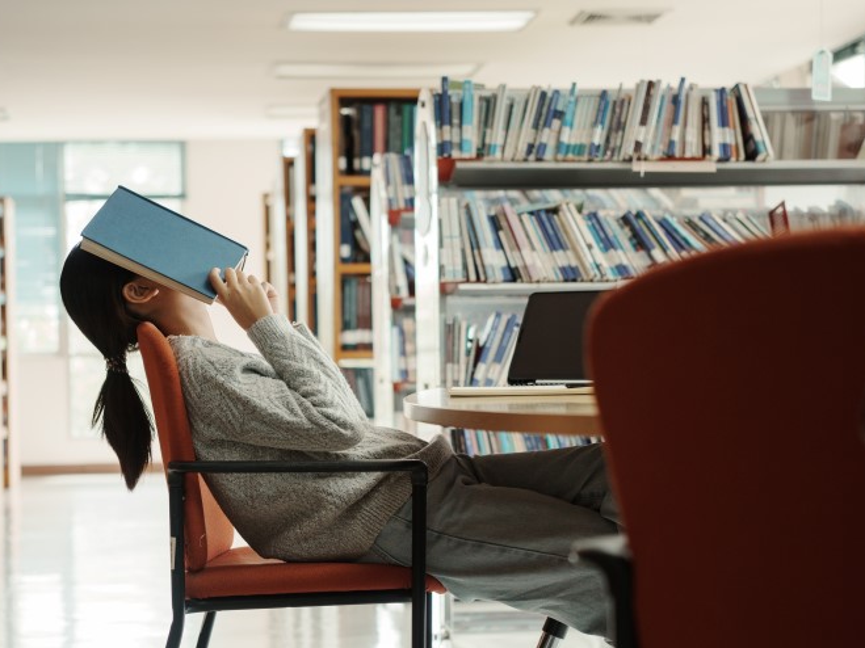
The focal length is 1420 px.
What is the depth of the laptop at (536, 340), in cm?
325.0
